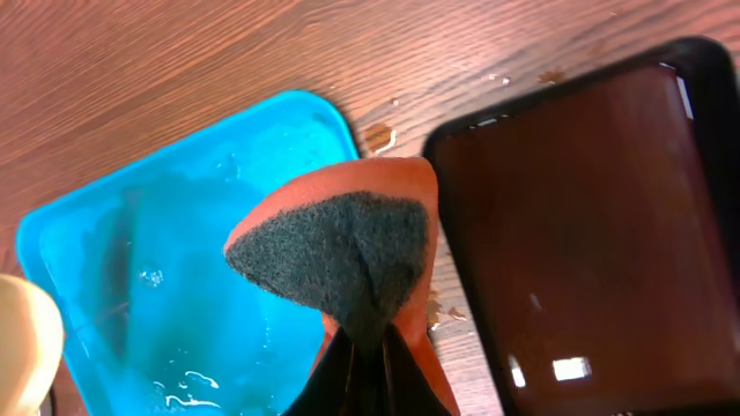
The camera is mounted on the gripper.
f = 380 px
Give the 3D distance separating pixel x=339, y=50 and pixel x=61, y=59.
Answer: 29.8 cm
how far is it pixel x=704, y=242 to pixel x=326, y=57
Answer: 31.3 cm
camera to pixel x=46, y=75 distance pls
Answer: 38.6 cm
please estimate depth for pixel x=567, y=294
Answer: 29.1 cm
camera to pixel x=326, y=57 distance pls
Answer: 30.9 cm
